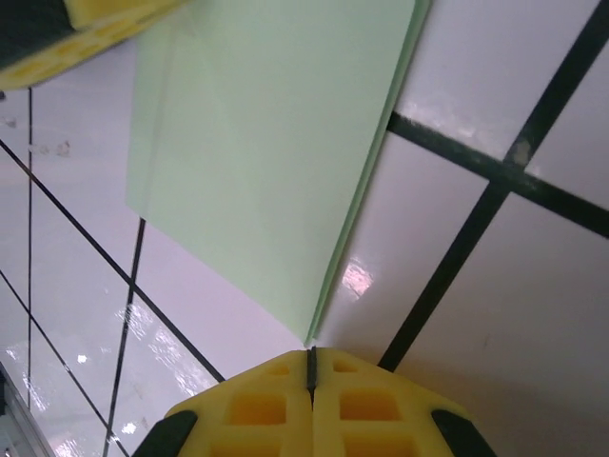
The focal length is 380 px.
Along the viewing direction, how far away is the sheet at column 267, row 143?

The depth is 9.7cm.

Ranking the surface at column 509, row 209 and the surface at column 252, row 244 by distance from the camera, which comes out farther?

The surface at column 252, row 244, I'd say.

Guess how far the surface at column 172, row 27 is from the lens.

Estimated at 11.0cm.

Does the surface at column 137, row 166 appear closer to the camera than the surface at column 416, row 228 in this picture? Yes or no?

No.

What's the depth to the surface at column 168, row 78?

About 11.6cm.

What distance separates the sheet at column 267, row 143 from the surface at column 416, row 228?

Approximately 4.4cm.

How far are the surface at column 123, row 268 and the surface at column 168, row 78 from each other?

Just about 8.2cm.

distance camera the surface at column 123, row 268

Its depth is about 15.6cm.

